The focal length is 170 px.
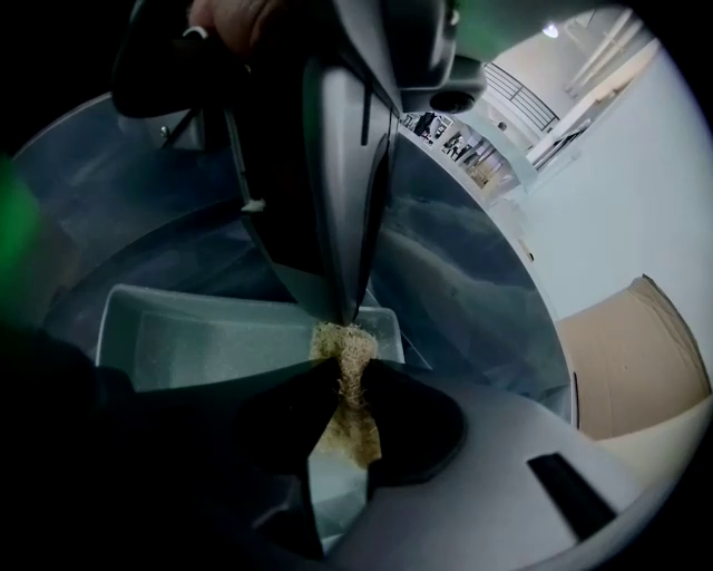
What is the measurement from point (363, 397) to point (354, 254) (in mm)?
93

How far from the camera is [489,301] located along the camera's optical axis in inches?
3.84

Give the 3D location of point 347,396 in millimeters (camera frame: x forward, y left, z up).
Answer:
(91, 6, -72)

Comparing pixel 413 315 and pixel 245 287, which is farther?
pixel 413 315

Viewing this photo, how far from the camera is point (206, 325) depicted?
0.307 feet

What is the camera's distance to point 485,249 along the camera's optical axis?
86mm

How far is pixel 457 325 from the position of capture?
0.124 metres

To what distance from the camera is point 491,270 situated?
0.290 feet

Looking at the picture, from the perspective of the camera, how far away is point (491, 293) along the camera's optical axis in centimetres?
9.4

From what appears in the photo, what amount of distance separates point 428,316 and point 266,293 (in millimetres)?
139

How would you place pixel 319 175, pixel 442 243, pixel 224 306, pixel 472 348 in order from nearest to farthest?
pixel 319 175, pixel 224 306, pixel 442 243, pixel 472 348

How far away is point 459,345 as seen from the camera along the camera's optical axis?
131 mm

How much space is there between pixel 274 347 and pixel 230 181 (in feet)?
0.512

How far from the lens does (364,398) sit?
0.304 ft

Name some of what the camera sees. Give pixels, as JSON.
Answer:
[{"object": "pan", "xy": [188, 334]}]

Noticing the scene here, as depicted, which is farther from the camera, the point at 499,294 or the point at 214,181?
the point at 214,181

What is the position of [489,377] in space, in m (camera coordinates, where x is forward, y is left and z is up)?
(0.123, -0.128, -0.095)

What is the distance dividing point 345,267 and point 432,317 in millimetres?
120
